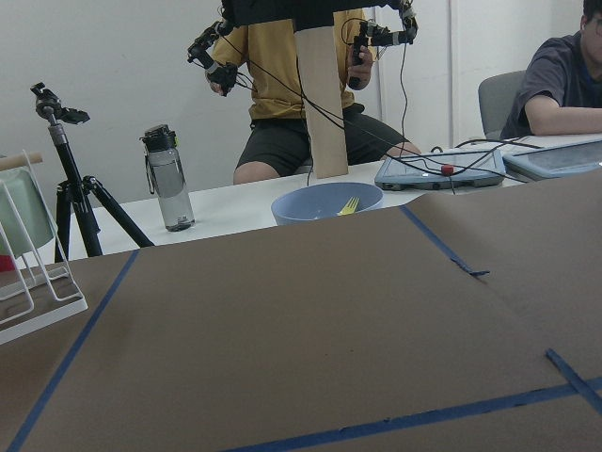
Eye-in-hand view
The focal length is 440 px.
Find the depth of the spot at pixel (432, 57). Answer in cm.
Roughly 243.7 cm
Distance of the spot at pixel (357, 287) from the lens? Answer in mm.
Roughly 460 mm
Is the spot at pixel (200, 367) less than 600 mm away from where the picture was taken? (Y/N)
Y
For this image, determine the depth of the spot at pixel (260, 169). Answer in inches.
Roughly 53.5 in
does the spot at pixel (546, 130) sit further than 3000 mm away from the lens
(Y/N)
N
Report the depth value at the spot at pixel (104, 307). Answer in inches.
Roughly 19.6 in
